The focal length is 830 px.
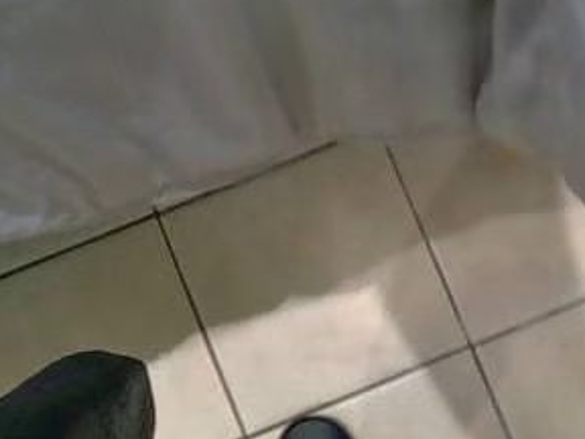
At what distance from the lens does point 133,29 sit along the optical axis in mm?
323

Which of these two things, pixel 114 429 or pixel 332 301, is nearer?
pixel 114 429

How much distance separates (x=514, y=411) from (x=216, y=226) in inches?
11.22

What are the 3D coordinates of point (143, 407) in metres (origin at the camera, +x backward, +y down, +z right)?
(-0.103, 0.024, -0.019)

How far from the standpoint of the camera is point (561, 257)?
0.66 meters

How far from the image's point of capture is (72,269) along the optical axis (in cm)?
67.2

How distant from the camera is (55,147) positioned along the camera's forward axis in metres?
0.38

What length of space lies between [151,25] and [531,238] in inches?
16.97

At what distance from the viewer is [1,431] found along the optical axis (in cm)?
7.7

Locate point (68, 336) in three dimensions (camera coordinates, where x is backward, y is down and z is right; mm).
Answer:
(-661, 94, -177)

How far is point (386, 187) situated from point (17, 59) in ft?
1.28

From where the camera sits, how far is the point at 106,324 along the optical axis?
663 mm

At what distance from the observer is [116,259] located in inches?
26.58

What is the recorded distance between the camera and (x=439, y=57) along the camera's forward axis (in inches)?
14.52

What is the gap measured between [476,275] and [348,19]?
37.1 cm

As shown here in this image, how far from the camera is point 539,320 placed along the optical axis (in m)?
0.65

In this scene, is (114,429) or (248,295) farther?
(248,295)

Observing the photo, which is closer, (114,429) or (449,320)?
(114,429)

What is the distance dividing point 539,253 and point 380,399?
0.18 meters

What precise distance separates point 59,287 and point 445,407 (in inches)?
12.80

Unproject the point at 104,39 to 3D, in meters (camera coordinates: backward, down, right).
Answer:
(-0.325, -0.067, -0.070)
